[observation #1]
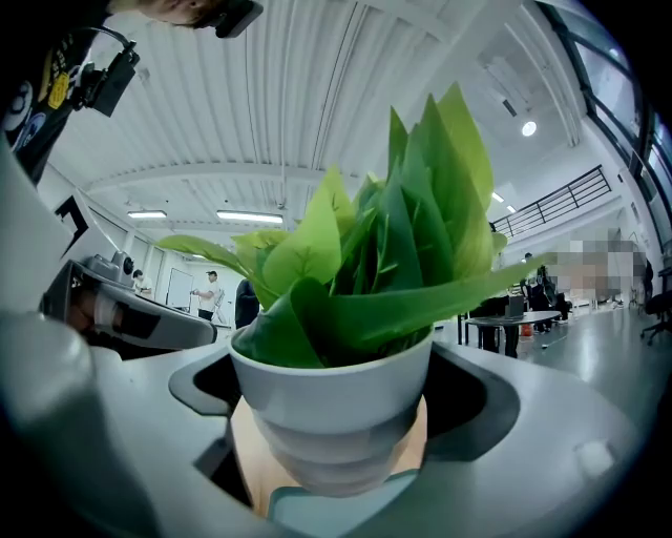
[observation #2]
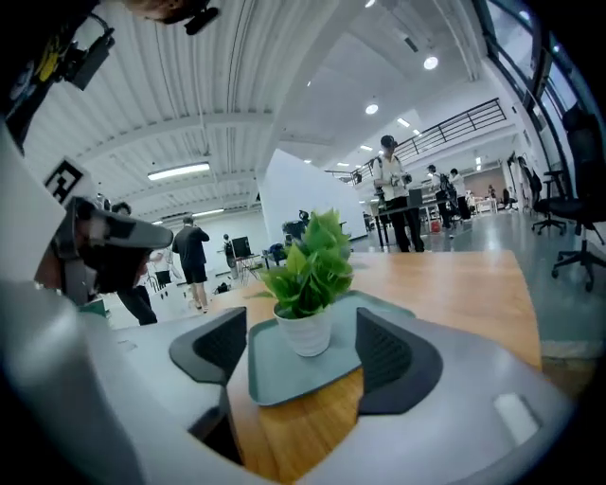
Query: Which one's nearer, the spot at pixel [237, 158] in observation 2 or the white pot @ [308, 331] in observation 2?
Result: white pot @ [308, 331] in observation 2
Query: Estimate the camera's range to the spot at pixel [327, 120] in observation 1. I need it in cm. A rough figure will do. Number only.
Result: 125
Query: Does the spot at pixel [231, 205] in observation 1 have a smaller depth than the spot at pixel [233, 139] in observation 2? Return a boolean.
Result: false
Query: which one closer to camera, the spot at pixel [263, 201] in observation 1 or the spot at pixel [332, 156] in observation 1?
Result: spot at pixel [332, 156] in observation 1
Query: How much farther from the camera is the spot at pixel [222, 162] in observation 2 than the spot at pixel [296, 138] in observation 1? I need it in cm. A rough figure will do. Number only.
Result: 118
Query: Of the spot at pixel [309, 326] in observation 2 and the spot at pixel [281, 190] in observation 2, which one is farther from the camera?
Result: spot at pixel [281, 190] in observation 2
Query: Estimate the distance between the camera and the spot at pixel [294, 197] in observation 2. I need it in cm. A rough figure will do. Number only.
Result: 393
